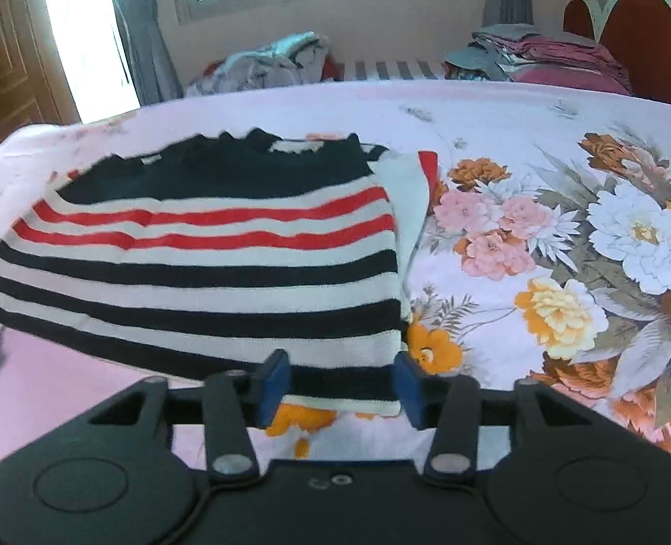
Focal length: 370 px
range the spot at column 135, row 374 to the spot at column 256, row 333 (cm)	9
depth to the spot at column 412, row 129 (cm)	41
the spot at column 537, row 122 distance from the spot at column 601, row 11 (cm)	140
